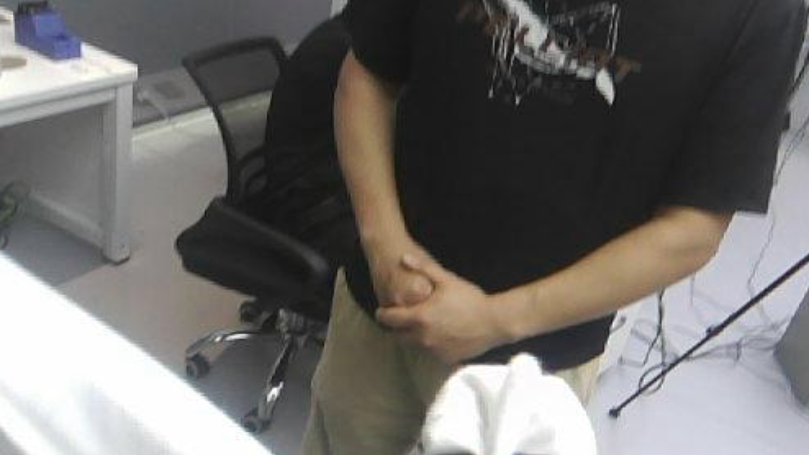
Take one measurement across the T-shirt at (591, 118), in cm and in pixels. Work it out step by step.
Physical size ≈ 41.5 cm
Opposite edges: (397, 118), (783, 118)
Size in the image = 783 - 397 = 386 px
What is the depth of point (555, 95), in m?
0.797
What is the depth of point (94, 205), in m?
2.424
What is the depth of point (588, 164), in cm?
82.2
